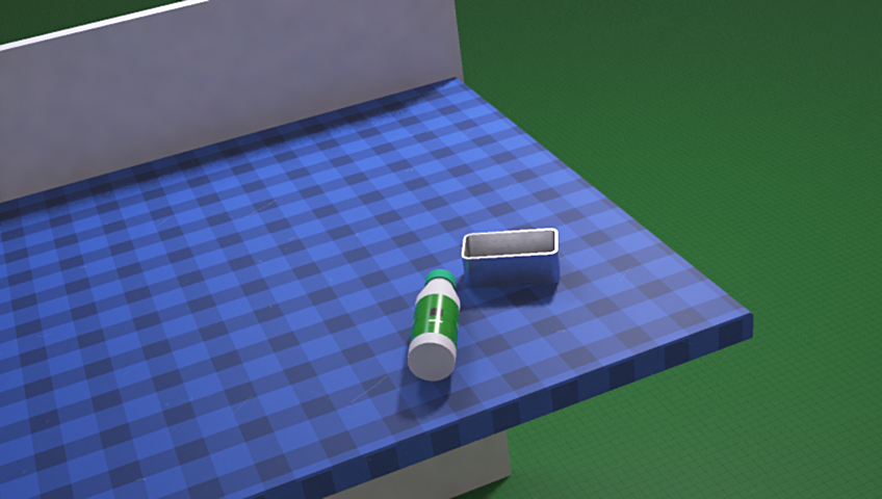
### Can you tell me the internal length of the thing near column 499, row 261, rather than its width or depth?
0.09 metres

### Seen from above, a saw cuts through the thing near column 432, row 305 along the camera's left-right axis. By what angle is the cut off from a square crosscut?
8°

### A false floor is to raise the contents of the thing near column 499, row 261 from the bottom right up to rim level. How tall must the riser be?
0.03 metres

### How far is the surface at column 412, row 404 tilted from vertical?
90°

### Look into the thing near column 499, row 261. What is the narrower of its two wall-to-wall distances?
0.04 metres

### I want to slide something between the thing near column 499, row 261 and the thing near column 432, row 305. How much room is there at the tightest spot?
0.02 metres

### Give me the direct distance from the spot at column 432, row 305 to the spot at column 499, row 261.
0.11 metres

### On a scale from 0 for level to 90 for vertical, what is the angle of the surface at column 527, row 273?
90°

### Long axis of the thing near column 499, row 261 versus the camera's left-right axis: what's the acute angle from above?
5°

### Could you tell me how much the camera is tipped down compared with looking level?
31°

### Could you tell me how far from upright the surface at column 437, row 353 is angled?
0°

